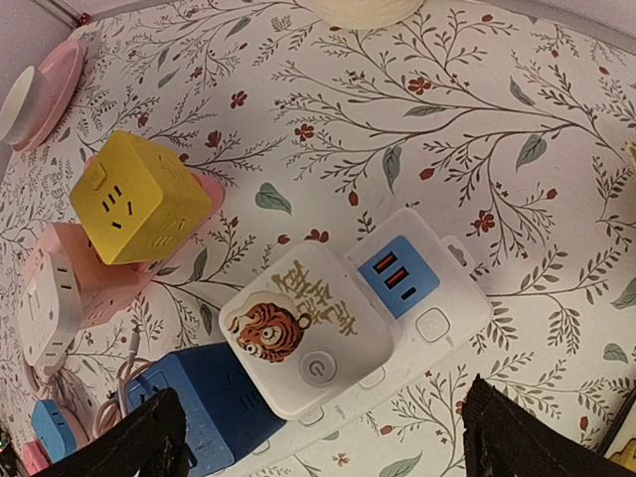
Reading the image from left to right, which do you come to first, the strip or the tiger cube near [298, 333]? the tiger cube
In the camera image, if the gripper moves a little to the left, is it moving away from or toward the blue cube near [194, 397]? toward
Suppose a grasp at the current spot misses the blue cube near [194, 397]. Seen from the camera, which side of the empty grasp is the blue cube near [194, 397] on, left or right? left
Someone behind the camera has a finger on the tiger cube near [298, 333]. Should I tell them to slide it left or right to reach the strip? right
If fog creeps into the image from the top edge, which of the strip or the blue cube near [194, 397] is swallowed first? the strip
